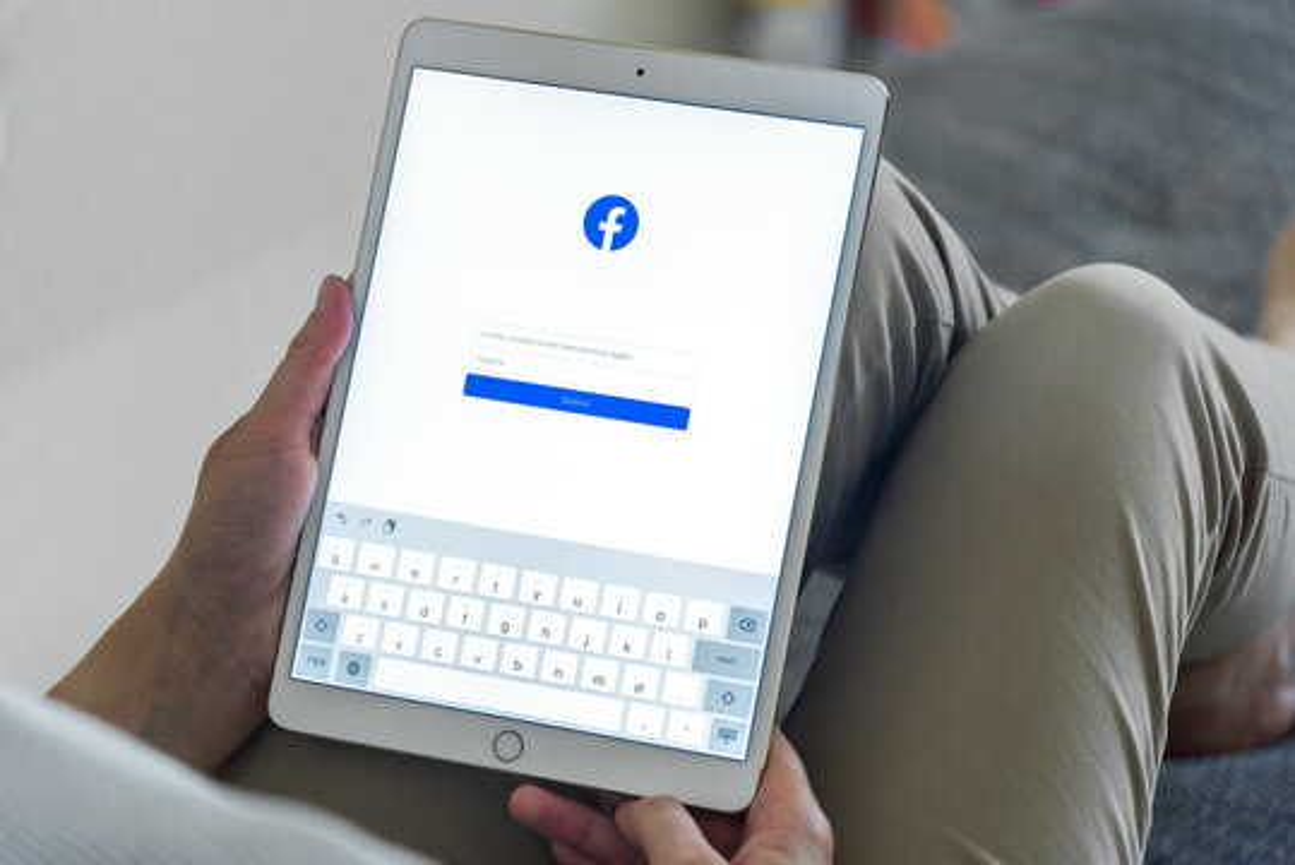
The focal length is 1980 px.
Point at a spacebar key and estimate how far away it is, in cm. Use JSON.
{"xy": [498, 695], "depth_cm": 67.7}
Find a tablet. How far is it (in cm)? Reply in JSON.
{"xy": [580, 412], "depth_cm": 68.4}
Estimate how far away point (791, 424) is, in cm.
67.8
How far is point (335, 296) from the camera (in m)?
0.69
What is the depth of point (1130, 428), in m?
0.69
